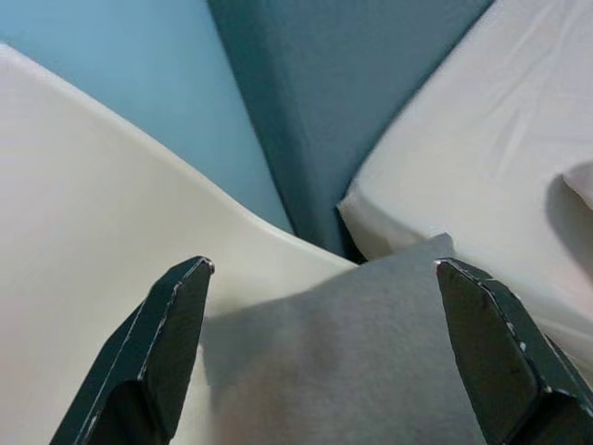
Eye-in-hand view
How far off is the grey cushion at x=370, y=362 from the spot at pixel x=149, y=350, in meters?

0.244 meters.

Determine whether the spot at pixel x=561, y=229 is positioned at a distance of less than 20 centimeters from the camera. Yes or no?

No.

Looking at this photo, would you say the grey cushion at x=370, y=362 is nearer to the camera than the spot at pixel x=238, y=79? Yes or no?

Yes.

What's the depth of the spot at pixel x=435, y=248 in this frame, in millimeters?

349 millimeters.

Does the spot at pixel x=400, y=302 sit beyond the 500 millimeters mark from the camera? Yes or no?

No.

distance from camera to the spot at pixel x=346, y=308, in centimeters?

32.2 centimeters.

